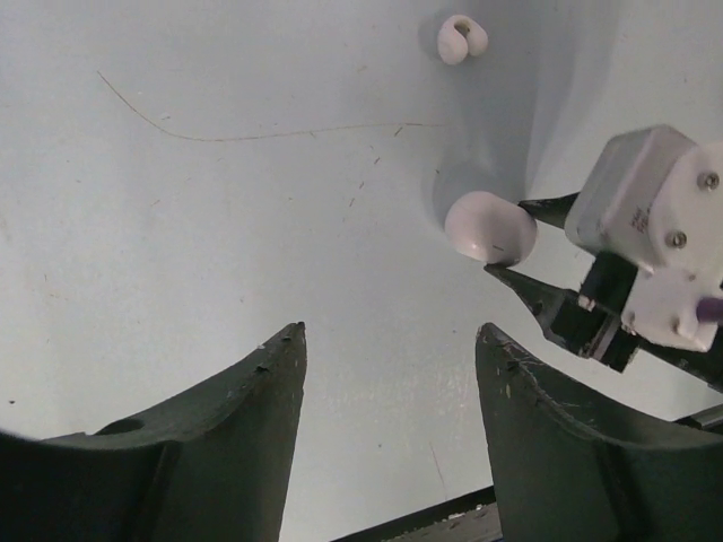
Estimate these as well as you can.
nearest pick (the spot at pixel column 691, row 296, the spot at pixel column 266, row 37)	The spot at pixel column 691, row 296.
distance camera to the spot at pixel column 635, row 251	146 millimetres.
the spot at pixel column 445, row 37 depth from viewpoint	243 millimetres.
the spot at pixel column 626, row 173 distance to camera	144 millimetres.
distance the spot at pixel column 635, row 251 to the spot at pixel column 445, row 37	155 millimetres.
